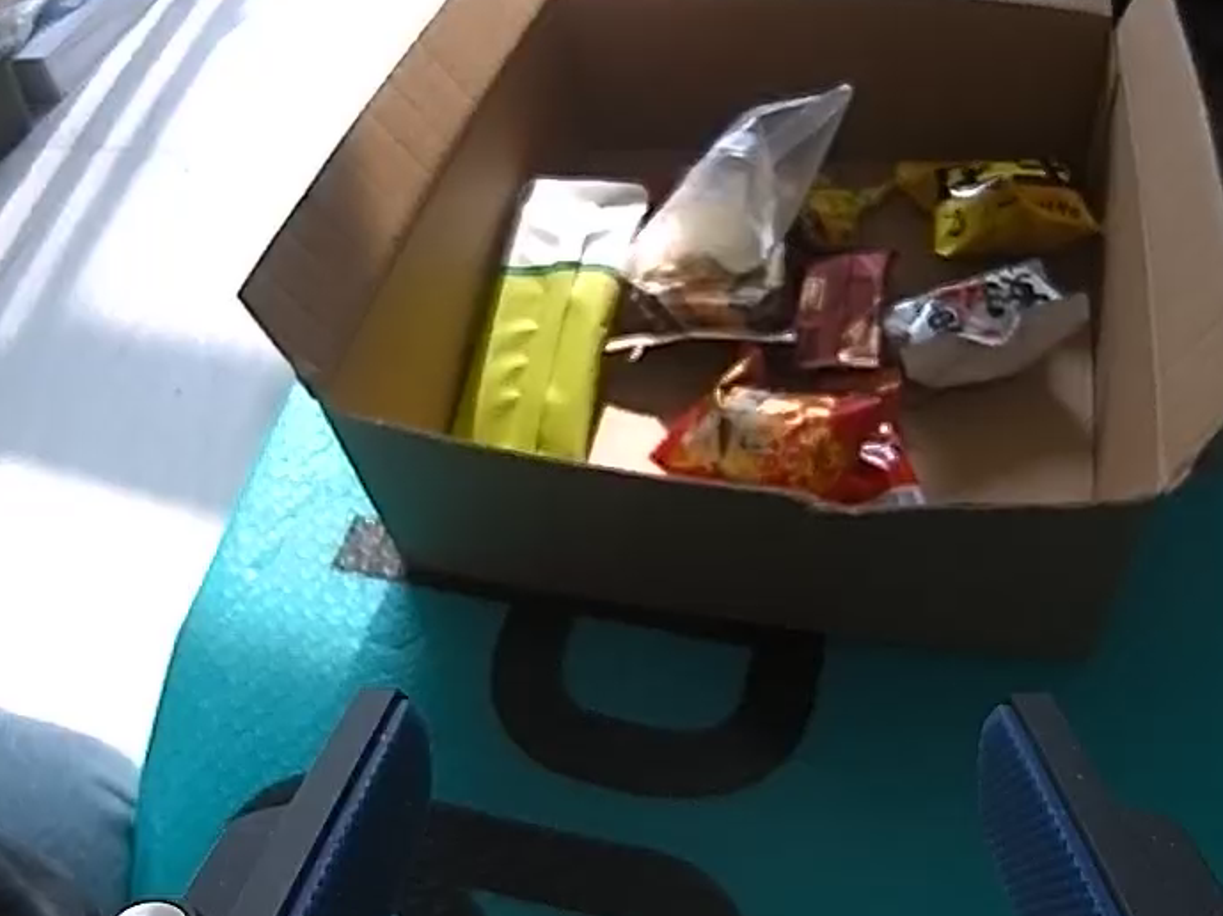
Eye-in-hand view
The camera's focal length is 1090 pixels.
**Question:** The yellow-green pouch near (535, 366) stays where it is. Does the yellow packet near (996, 215) need to move up or down in the image to get there?
**Answer:** down

**Question:** which way does the yellow packet near (996, 215) move in the image to get to the red packet near (792, 437), up or down?
**Answer:** down

**Question:** The red packet near (792, 437) doesn't move. Which way, right or left, does the yellow packet near (996, 215) need to travel in the image to reach it?
**Answer:** left

**Question:** In the wrist camera's frame, what's the left/right, up/down and forward/back translation from the yellow packet near (996, 215) to the white-and-black packet near (978, 322)?
**Answer:** 1.4 cm to the left, 4.2 cm down and 2.3 cm back

**Question:** Which side is the white-and-black packet near (978, 322) on compared to the yellow-green pouch near (535, 366) in the image, right or left?
**Answer:** right

**Question:** To bring the white-and-black packet near (978, 322) to the cardboard box near (783, 535), should the robot move it toward the left or the right side of the image?
**Answer:** left

**Question:** Which way does the cardboard box near (783, 535) have to go in the picture to reach the yellow-green pouch near (535, 366)? Up or down?
**Answer:** up

**Question:** Considering the gripper fingers open to 6 cm, is the white-and-black packet near (978, 322) narrow enough to fit between them?
**Answer:** yes

